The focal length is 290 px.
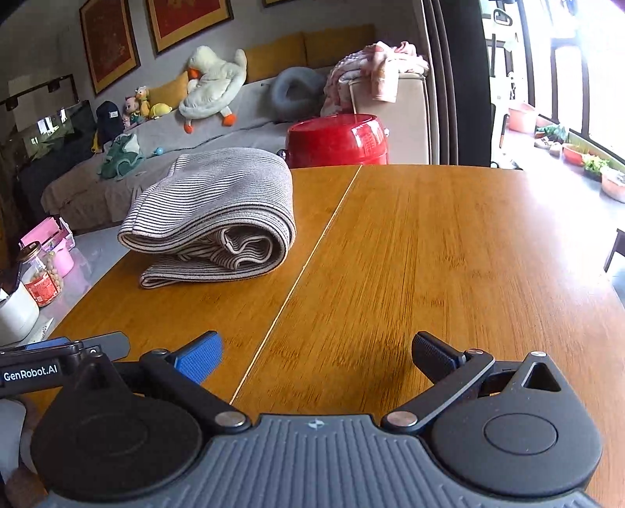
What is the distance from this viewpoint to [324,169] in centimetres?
43.7

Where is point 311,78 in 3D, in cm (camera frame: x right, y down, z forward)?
(-2.3, -93.1, 125.3)

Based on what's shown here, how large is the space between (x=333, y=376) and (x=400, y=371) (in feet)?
0.12

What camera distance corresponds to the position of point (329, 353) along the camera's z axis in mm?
169

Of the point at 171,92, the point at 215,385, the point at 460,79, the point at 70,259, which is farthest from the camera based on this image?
the point at 171,92

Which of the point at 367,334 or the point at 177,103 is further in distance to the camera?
the point at 177,103

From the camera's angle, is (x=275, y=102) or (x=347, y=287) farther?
(x=275, y=102)

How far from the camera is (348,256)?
244mm

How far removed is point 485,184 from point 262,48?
5.519 ft

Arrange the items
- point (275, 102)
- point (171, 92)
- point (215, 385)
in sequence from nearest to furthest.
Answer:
1. point (215, 385)
2. point (275, 102)
3. point (171, 92)

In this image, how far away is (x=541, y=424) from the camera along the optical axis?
0.133 feet

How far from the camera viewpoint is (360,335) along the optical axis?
17.6 centimetres

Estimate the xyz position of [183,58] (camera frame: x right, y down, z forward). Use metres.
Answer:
(-0.938, -1.461, 1.535)

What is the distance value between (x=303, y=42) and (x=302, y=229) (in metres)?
1.61

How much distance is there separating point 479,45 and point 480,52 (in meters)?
0.04

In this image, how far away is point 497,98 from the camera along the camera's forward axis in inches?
48.23

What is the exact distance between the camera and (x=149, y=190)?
0.861ft

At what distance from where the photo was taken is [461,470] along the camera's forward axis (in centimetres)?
3.6

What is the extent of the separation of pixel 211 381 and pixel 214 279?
102 millimetres

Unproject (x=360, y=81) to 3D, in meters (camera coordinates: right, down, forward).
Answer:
(0.139, -0.569, 0.773)

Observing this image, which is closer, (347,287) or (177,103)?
(347,287)

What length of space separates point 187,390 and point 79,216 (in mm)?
2156

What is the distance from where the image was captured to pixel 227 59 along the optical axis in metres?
1.50
